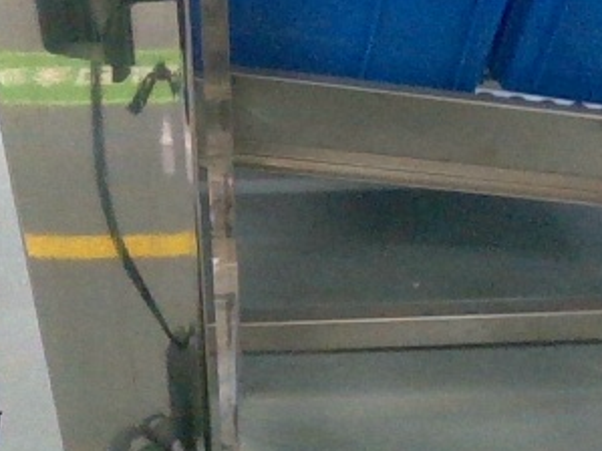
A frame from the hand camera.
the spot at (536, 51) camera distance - 86.6 cm.
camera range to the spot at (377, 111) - 82.0 cm.
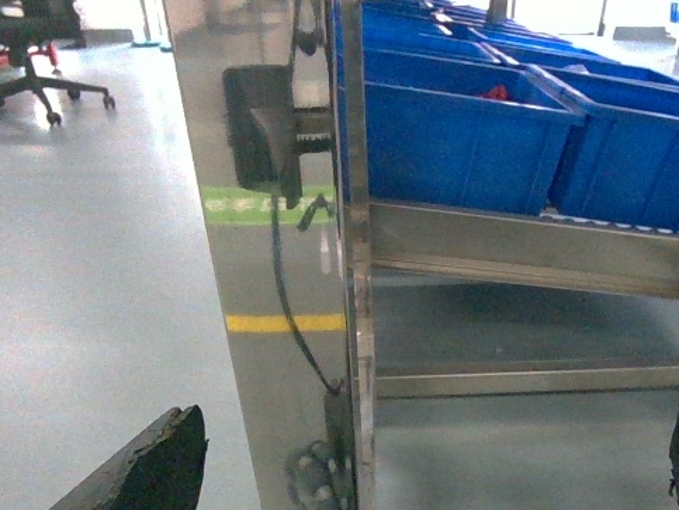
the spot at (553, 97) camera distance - 87.8 cm.
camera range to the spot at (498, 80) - 108.2 cm.
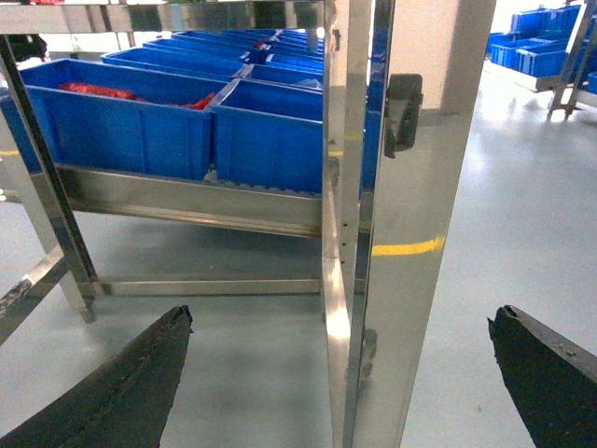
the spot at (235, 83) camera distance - 102.3 cm.
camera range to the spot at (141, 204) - 85.6 cm.
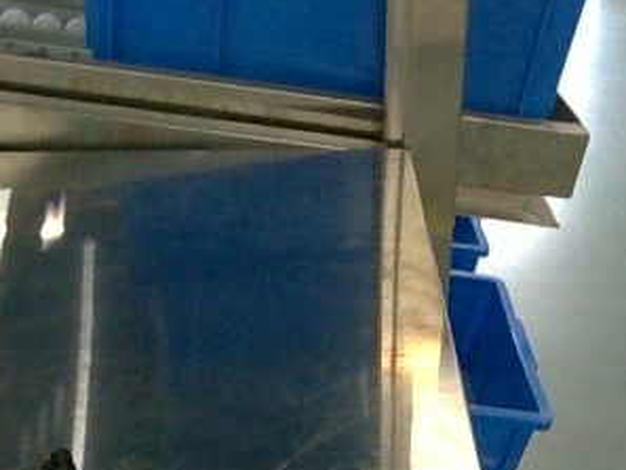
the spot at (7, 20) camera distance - 98.4 cm.
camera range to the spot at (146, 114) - 77.5 cm.
